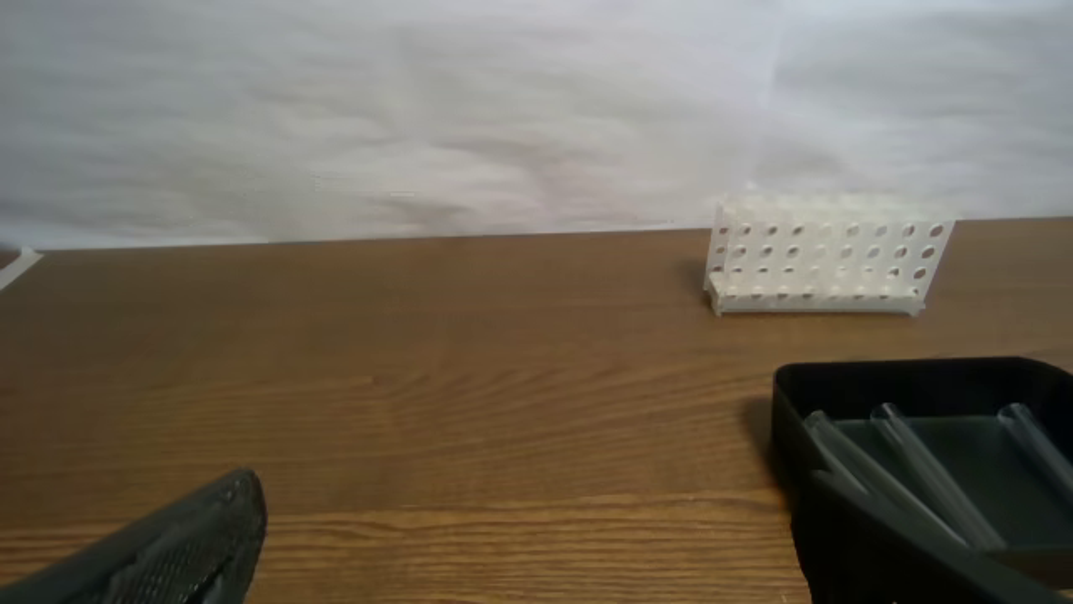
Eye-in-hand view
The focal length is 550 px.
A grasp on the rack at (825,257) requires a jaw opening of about 10.0 cm.
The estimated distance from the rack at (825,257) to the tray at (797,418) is 20.7 cm.
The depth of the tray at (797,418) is 31.2 cm.
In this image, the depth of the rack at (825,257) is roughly 46.1 cm.
